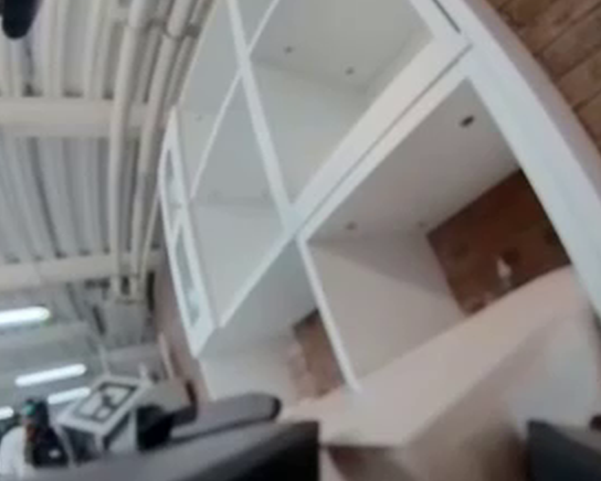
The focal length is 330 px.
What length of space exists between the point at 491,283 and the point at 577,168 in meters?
0.398

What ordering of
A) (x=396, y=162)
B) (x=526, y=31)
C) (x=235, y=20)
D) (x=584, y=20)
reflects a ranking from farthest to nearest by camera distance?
1. (x=235, y=20)
2. (x=526, y=31)
3. (x=584, y=20)
4. (x=396, y=162)

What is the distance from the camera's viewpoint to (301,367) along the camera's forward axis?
3.477ft

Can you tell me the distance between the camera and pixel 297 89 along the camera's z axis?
0.536 m

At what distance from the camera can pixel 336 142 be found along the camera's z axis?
0.517m

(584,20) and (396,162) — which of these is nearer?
(396,162)

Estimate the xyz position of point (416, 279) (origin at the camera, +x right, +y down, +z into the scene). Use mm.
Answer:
(160, 54, 443)

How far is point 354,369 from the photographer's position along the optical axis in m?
0.333

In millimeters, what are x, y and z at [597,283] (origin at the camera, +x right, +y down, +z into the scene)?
(155, 21, 129)

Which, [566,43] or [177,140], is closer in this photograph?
[566,43]

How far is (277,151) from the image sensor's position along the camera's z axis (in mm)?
448

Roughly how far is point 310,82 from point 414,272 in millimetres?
370

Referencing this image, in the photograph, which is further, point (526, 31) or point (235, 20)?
point (235, 20)

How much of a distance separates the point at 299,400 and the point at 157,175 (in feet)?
5.595

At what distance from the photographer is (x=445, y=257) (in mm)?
563

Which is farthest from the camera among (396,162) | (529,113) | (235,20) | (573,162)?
(235,20)

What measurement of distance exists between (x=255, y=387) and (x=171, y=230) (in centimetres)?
52.4

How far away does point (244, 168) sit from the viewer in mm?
777

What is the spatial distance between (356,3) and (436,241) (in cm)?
42.6

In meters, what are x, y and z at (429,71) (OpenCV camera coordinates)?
(0.089, -0.130, 0.225)

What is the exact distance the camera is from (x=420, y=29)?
49.7 cm

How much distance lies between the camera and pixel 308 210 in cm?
37.7

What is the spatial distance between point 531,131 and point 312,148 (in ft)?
1.136
